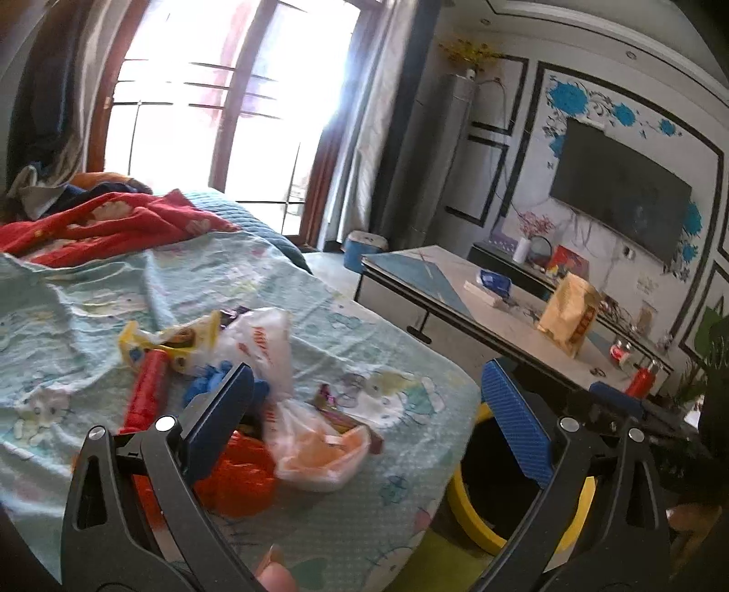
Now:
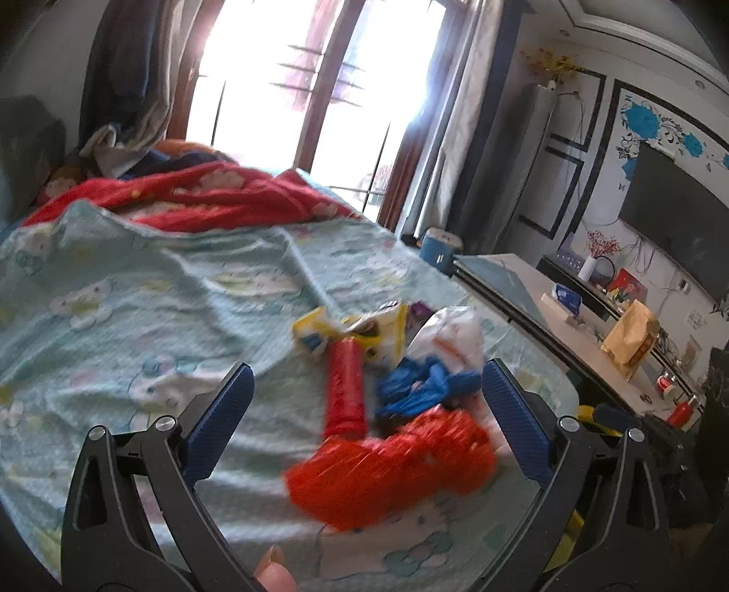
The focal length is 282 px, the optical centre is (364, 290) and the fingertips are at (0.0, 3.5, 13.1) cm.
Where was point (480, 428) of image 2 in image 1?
[257, 443]
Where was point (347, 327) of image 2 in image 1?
[162, 339]
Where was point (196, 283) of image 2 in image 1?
[65, 310]
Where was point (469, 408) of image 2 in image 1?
[259, 419]
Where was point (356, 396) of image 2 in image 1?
[143, 403]
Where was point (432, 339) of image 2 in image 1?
[237, 344]
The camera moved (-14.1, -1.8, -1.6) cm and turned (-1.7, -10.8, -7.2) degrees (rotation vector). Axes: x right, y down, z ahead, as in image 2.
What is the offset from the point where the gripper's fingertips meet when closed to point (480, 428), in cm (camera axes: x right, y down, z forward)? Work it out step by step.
In image 1: (257, 443)
Lens distortion: too large to triangulate
Depth: about 17.4 cm
Right of the camera: about 8.4 cm
Down from the camera: about 10.1 cm
From the fingertips = (right, down, depth) - fingertips = (8.4, 10.1, 17.4) - (0.0, 3.5, 13.1) = (8.4, 6.6, 4.3) cm
Is that point where the fingertips would close? no
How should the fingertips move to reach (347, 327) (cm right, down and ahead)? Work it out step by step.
In image 1: (162, 339)
Lens distortion: too large to triangulate
Depth: about 27.2 cm
Right of the camera = (x - centre x) * depth / focal length = (347 - 364) * 27.2 / 282 = -1.6 cm
Down from the camera = (y - centre y) * depth / focal length = (327 - 290) * 27.2 / 282 = 3.6 cm
From the fingertips = (right, down, depth) - fingertips = (-1.6, 3.6, 27.2) - (0.0, 3.5, 13.1) = (-1.6, 0.1, 14.1) cm
Is that point where the fingertips would close? no
